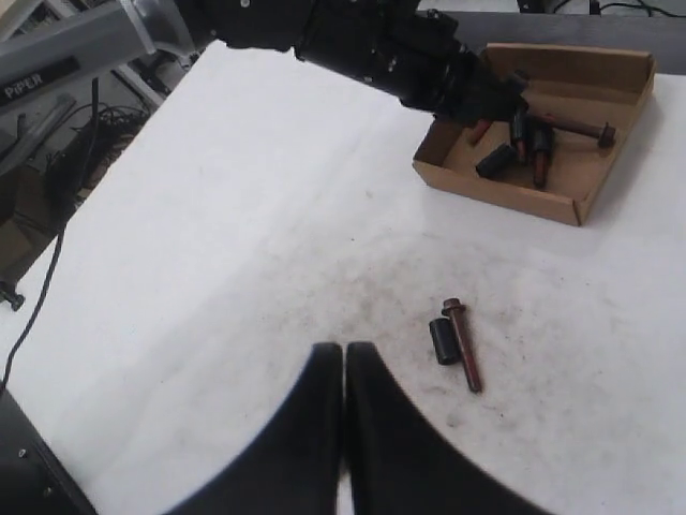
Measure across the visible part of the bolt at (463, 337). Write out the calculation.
True size ≈ 7.1 cm
Opposite edges: (450, 300), (482, 387)
Size in pixels = sqrt((482 - 450)^2 + (387 - 300)^2) = 93 px
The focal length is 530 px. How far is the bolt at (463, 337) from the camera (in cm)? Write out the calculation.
Depth = focal length * true size / size in pixels = 530 * 7.1 / 93 = 40.5 cm
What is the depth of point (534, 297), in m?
0.419
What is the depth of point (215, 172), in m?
0.694
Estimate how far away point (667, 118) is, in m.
0.445
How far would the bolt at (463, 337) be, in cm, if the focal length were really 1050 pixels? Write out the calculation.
Depth = focal length * true size / size in pixels = 1050 * 7.1 / 93 = 80.2 cm
